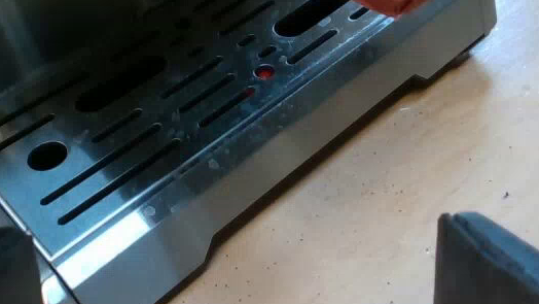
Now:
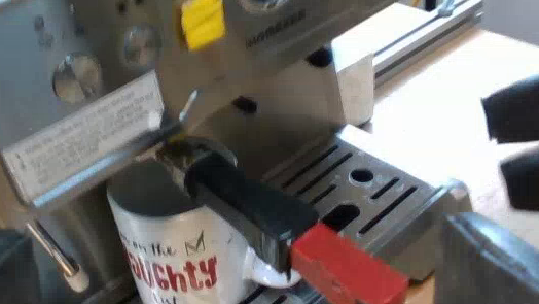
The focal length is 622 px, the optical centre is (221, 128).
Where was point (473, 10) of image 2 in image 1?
out of view
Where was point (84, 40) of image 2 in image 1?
out of view
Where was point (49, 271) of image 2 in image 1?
out of view
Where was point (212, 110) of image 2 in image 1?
out of view
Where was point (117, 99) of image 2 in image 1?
out of view
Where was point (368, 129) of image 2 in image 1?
out of view
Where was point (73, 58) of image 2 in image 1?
out of view
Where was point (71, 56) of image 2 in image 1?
out of view
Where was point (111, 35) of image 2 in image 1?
out of view
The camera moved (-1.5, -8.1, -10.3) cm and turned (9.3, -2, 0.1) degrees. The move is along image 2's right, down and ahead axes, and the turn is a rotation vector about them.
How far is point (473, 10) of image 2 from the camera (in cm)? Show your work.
In image 1: out of view, so can't triangulate
Estimated depth ≈ 76.4 cm
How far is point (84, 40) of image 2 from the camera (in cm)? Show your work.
In image 1: out of view, so can't triangulate
Estimated depth ≈ 23.4 cm
